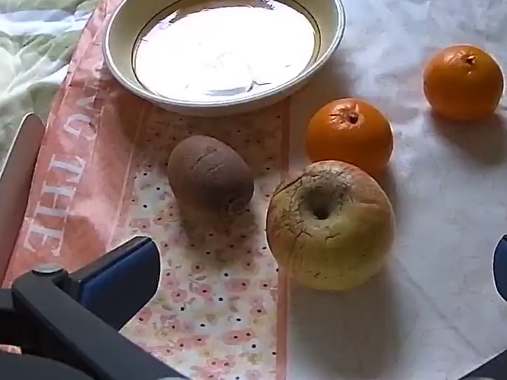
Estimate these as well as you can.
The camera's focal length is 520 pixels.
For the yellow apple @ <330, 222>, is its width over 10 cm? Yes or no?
No.
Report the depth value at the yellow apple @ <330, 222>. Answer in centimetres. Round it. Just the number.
27
